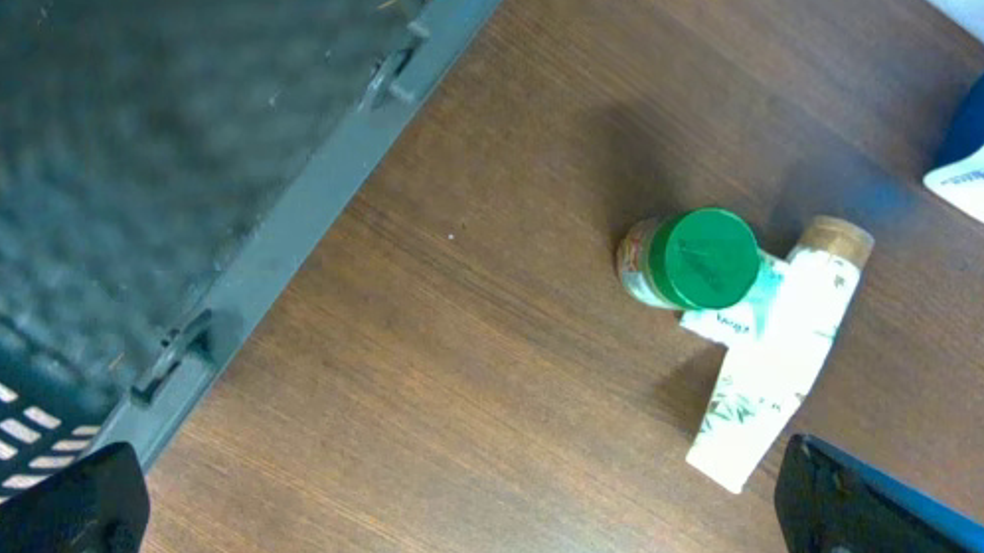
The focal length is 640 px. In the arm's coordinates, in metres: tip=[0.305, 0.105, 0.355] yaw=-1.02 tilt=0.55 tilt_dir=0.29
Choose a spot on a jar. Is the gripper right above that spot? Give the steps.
Jar: at (690, 257)
Where the gripper would land: (383, 330)
Error right in the picture ≈ 0.190 m
Error up in the picture ≈ 0.051 m
Picture right, in the arm's axes = (cos(yaw), sin(yaw)) = (cos(-1.02), sin(-1.02)) = (0.523, -0.852)
Picture up, in the arm's axes = (-sin(yaw), cos(yaw)) = (0.852, 0.523)
Move = error right · picture right + error up · picture up = 0.190 · (0.523, -0.852) + 0.051 · (0.852, 0.523) = (0.143, -0.135) m
New position = tip + move = (0.305, 0.105) + (0.143, -0.135) = (0.448, -0.030) m
Length of the move = √(0.143² + (-0.135)²) = 0.197 m
Lined up (within 0.02 m)? 0.197 ≥ 0.02, so no
